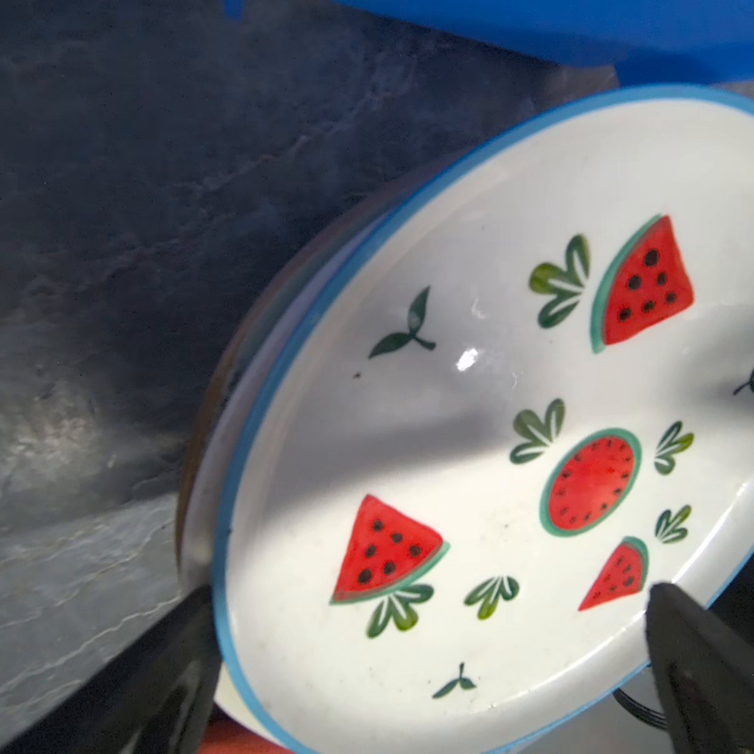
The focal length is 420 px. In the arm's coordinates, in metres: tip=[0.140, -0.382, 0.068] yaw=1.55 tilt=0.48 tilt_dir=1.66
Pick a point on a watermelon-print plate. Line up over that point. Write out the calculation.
Watermelon-print plate: pixel (534, 420)
Where the gripper would land: (380, 540)
Error right in the image ≈ 0.050 m
Error up in the image ≈ 0.022 m
Image right, in the arm's axes = (cos(yaw), sin(yaw)) = (cos(1.55), sin(1.55)) = (0.021, 1.000)
Image up, in the arm's axes = (-sin(yaw), cos(yaw)) = (-1.000, 0.021)
Move = error right * image right + error up * image up = 0.050 * (0.021, 1.000) + 0.022 * (-1.000, 0.021) = (-0.021, 0.050) m
New position = tip + move = (0.140, -0.382) + (-0.021, 0.050) = (0.119, -0.332) m
Length of the move = sqrt((-0.021)^2 + 0.050^2) = 0.054 m
Lined up before moving (within 0.02 m)? 0.054 >= 0.02, so no
